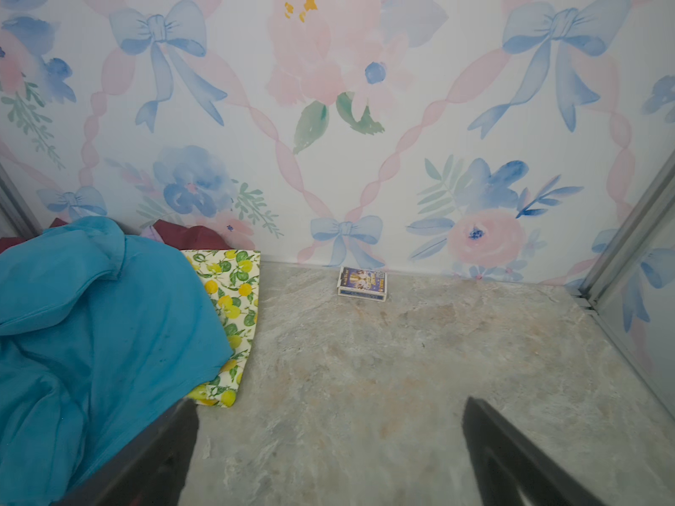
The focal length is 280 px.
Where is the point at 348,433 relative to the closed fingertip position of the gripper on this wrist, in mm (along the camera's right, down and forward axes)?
(16, 159, 258)

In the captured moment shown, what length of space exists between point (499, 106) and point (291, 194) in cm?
36.4

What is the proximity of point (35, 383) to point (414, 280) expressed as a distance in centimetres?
55.4

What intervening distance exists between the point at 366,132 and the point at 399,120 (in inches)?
2.14

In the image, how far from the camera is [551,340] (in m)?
0.47

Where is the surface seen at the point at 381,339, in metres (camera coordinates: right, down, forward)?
(0.070, 0.131, 0.461)

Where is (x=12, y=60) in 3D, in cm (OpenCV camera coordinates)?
(-51.5, -28.9, 43.4)

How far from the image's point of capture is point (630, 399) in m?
0.41

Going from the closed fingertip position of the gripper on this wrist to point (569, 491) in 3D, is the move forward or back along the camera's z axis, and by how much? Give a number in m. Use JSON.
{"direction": "back", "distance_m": 0.032}

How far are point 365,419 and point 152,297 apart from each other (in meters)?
0.33

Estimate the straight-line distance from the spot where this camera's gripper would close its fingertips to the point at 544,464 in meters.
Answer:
0.06

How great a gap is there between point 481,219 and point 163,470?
577mm

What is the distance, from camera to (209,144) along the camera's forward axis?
1.620 feet

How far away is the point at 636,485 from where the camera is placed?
0.33m

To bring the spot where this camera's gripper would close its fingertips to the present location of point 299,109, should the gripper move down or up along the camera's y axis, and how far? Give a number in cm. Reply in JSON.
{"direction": "up", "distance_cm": 26.7}

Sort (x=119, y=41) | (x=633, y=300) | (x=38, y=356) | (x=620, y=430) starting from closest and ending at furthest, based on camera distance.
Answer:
(x=38, y=356), (x=620, y=430), (x=119, y=41), (x=633, y=300)

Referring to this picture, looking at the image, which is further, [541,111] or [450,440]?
[541,111]

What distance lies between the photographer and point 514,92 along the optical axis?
1.392ft

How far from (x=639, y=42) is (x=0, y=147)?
104.1 cm

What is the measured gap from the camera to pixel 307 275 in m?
0.57

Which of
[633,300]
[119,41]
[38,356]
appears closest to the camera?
[38,356]

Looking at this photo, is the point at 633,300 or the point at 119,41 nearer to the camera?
the point at 119,41

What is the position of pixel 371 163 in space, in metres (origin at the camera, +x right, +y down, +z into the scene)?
(0.057, -0.146, 0.496)

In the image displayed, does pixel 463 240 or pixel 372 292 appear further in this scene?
pixel 463 240

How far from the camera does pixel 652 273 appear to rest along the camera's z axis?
0.50 meters

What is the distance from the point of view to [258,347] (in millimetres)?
436

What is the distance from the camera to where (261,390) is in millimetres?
386
